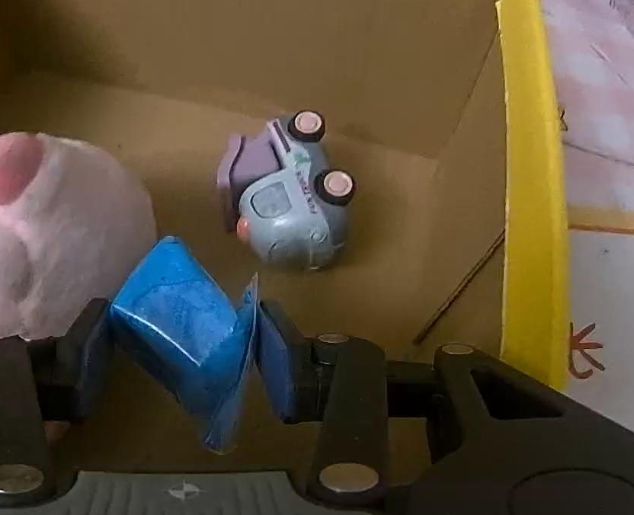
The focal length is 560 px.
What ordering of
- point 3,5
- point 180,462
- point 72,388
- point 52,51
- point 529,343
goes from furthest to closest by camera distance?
point 52,51
point 3,5
point 180,462
point 529,343
point 72,388

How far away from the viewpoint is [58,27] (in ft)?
0.793

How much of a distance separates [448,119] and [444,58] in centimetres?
3.5

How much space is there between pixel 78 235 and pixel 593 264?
23.9 cm

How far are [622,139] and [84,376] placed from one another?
330 millimetres

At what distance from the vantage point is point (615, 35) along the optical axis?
0.366m

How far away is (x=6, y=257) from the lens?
150 mm

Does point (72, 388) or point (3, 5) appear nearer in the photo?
point (72, 388)

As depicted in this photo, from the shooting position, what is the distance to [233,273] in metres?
0.237

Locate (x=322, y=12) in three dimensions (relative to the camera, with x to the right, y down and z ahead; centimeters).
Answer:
(0.5, -9.6, 21.3)

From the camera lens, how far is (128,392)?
0.688 feet

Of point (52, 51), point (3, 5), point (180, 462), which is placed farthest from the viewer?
point (52, 51)

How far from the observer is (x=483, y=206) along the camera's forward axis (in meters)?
0.182

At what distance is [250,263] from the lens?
240mm

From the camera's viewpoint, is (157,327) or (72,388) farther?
(157,327)

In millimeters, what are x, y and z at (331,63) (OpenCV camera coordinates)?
(8, -82, 236)

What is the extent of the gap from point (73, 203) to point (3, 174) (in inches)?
0.91

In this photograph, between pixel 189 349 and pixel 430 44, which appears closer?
pixel 189 349

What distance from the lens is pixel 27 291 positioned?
15.6 cm

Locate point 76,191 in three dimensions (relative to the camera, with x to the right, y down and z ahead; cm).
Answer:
(-7.2, -1.9, 15.9)

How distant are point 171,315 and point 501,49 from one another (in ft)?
0.461

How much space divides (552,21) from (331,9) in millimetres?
231

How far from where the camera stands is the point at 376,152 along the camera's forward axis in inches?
10.88
